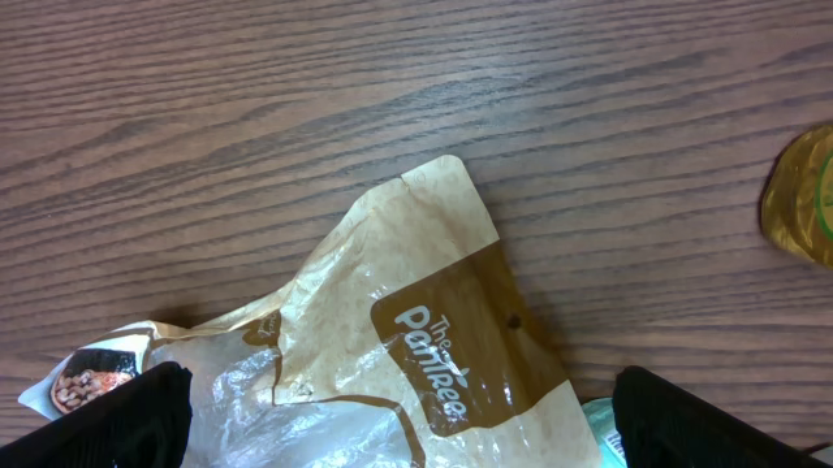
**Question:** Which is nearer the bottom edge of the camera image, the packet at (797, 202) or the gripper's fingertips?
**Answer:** the gripper's fingertips

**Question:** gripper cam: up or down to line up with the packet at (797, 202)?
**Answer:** up

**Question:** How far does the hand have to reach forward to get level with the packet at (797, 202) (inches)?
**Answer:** 3.4

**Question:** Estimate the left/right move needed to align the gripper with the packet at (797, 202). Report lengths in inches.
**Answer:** right: 6.0

